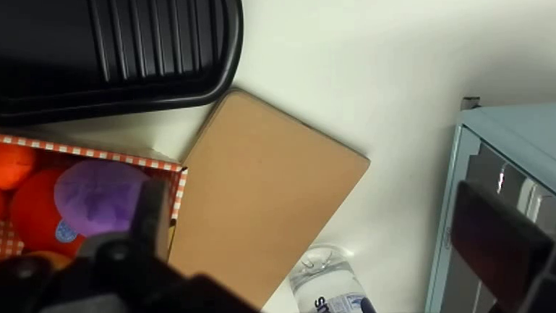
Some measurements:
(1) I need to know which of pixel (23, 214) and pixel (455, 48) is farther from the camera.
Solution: pixel (455, 48)
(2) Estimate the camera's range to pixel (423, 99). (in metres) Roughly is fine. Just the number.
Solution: 0.56
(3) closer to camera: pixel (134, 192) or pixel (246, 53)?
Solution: pixel (134, 192)
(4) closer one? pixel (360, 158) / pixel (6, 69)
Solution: pixel (6, 69)
